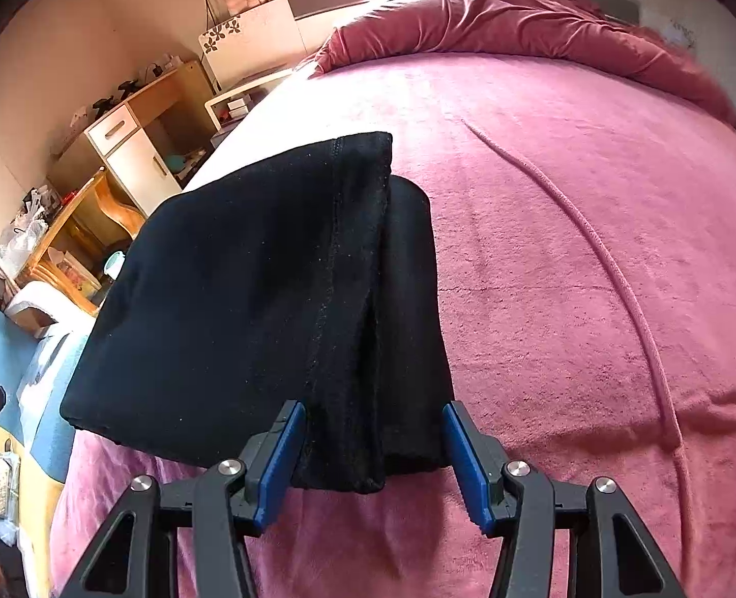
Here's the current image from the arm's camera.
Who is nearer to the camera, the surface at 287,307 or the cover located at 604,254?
the surface at 287,307
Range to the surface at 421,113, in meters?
~0.388m
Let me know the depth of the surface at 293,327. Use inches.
~5.7in
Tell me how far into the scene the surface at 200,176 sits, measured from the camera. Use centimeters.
~49.0cm
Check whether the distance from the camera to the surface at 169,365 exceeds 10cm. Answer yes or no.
yes
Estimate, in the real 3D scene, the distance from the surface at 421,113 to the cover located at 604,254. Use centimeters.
~32.3cm
